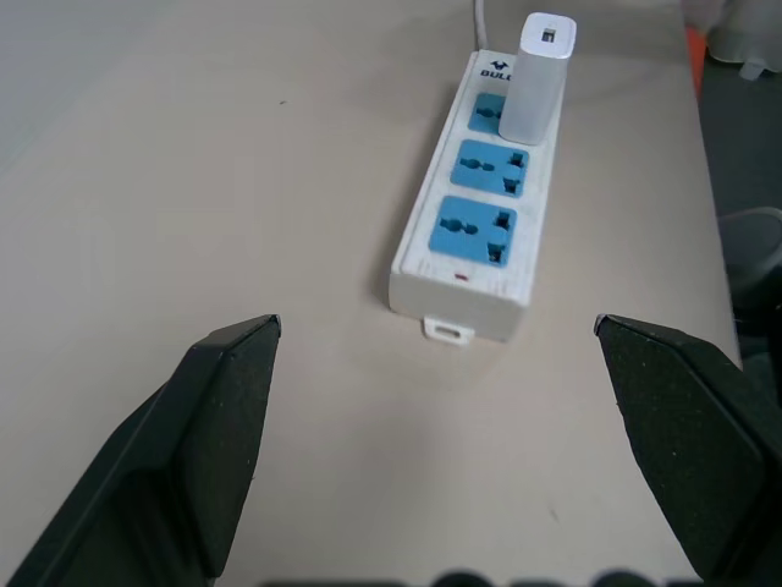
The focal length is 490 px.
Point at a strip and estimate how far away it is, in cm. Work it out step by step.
Pixel: (475, 219)
Edges: (425, 176), (545, 209)
Apparent span = sqrt((545 - 425)**2 + (209 - 176)**2) = 124 px
Real span ~ 5.2 cm
Depth = focal length * real span / apparent span = 490 * 5.2 / 124 = 20.5 cm
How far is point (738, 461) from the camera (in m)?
0.062
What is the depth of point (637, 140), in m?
0.271
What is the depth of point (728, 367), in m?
0.072
